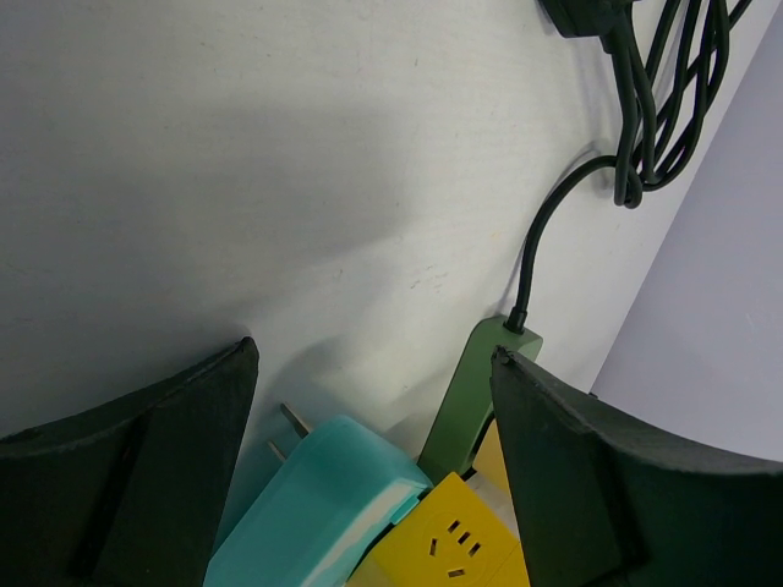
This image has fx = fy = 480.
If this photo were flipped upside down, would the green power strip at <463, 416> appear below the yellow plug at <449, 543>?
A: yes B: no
A
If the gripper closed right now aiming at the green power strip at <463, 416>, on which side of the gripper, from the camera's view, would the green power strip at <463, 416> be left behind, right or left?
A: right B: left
A
